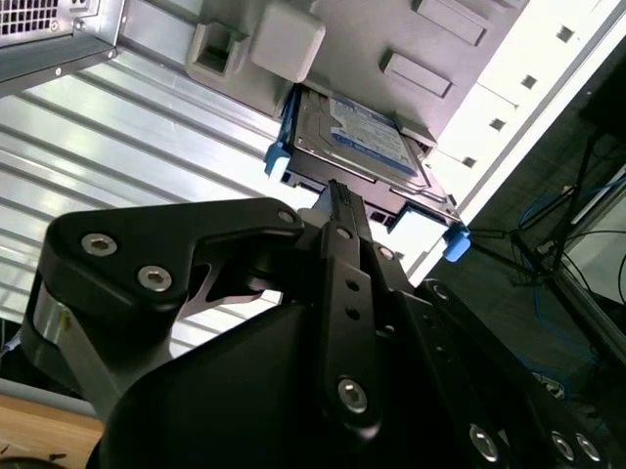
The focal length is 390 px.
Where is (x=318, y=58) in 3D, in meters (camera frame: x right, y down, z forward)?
(0.005, -0.136, 0.301)

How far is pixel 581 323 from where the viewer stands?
3.296 feet

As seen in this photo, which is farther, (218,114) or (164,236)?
(218,114)

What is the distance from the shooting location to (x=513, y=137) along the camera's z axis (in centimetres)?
34.3

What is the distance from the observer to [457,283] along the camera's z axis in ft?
4.886

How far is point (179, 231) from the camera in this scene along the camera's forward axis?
89mm

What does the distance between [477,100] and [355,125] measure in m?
0.136

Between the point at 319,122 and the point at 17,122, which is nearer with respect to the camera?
the point at 319,122

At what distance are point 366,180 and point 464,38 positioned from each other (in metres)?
0.171

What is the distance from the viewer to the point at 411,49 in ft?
0.967

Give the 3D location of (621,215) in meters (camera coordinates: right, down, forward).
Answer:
(0.939, -0.051, 1.160)

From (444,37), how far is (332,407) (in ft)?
0.998

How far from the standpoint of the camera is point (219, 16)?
28.9cm

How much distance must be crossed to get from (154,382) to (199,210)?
1.94 inches

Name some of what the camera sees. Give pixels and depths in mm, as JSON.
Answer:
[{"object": "disk", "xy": [357, 142], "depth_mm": 231}]

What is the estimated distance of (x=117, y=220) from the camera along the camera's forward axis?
8.3 centimetres

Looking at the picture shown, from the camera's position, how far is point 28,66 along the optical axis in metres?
0.210

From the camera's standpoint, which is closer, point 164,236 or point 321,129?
point 164,236
